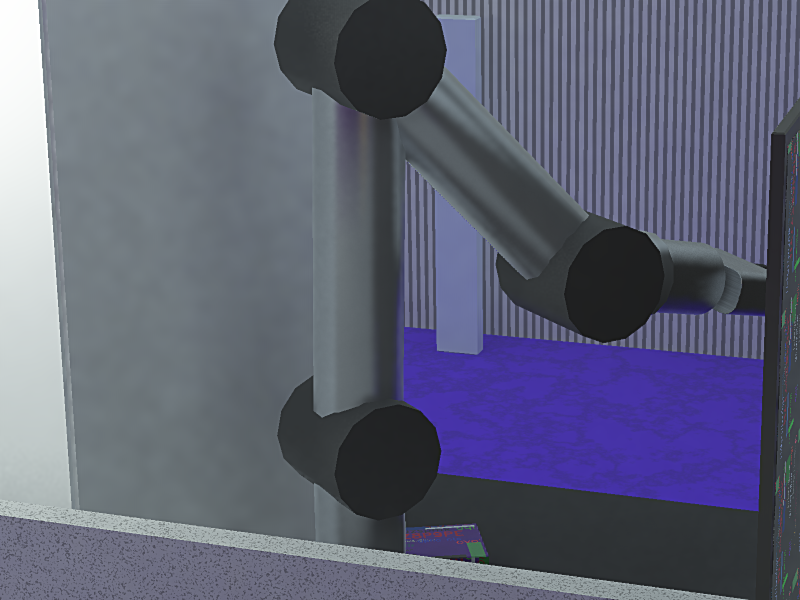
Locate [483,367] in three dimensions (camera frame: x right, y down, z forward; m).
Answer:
(0.202, 0.163, 5.017)

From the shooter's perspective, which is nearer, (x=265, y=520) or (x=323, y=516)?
(x=323, y=516)

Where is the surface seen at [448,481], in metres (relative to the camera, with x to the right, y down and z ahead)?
(0.047, 0.176, 2.016)

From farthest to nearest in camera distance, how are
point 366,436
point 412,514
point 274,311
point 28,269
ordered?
point 412,514
point 274,311
point 366,436
point 28,269

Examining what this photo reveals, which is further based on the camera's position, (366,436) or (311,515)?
(311,515)

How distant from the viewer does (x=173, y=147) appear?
1.527 m

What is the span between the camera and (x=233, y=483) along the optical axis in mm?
1665

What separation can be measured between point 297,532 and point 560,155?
337.6 cm

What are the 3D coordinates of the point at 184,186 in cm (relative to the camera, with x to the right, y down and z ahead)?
(-16.0, -8.5, 154.7)

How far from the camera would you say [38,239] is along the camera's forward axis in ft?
4.633

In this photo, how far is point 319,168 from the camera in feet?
4.989

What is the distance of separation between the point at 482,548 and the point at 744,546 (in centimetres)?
24.5

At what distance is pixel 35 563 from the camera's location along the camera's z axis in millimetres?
1138

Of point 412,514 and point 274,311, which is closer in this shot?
point 274,311

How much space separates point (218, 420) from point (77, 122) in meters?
0.317

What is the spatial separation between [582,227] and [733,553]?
0.421 meters

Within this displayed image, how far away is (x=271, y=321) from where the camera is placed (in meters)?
1.693

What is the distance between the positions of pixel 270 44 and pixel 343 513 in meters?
0.374

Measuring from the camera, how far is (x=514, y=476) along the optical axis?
4.325 metres

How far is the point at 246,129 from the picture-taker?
5.321 feet

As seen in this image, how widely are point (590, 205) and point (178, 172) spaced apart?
11.820 feet

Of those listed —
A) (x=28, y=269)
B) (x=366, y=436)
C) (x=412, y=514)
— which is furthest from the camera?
(x=412, y=514)

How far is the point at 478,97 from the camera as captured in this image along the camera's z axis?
494.0 centimetres
